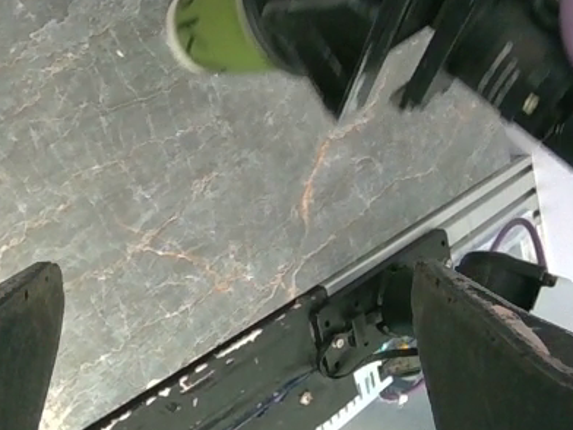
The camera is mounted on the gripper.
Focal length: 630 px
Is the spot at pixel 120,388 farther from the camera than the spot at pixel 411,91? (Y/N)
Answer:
Y
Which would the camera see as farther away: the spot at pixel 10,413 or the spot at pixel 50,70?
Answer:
Looks like the spot at pixel 50,70.
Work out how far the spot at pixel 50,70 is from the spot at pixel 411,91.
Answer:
It's about 22.0 centimeters.
